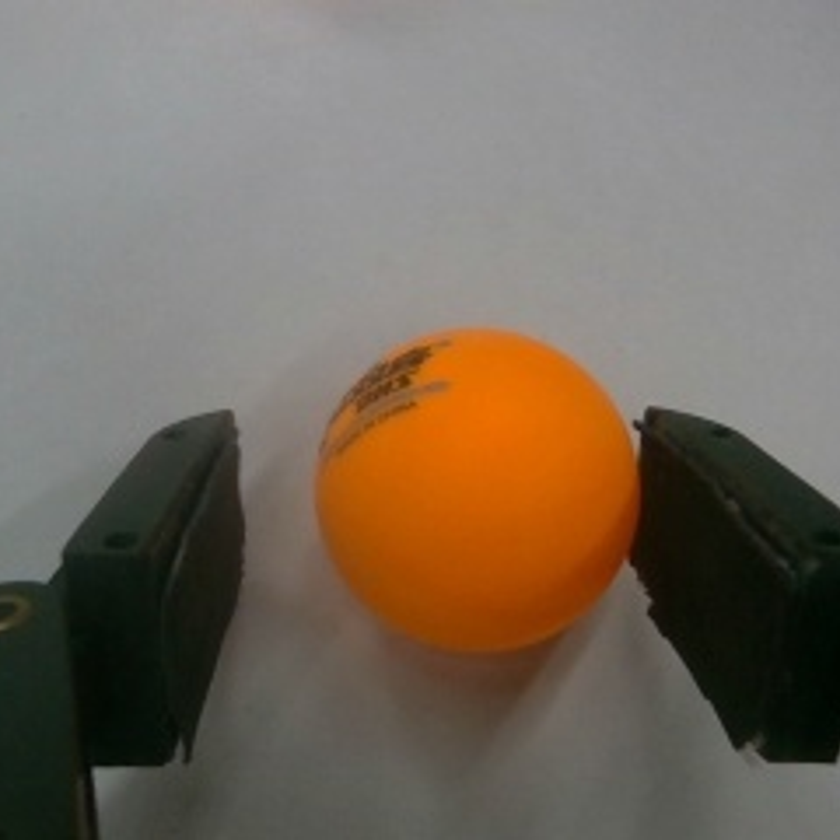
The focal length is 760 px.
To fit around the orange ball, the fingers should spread 3.3 centimeters.
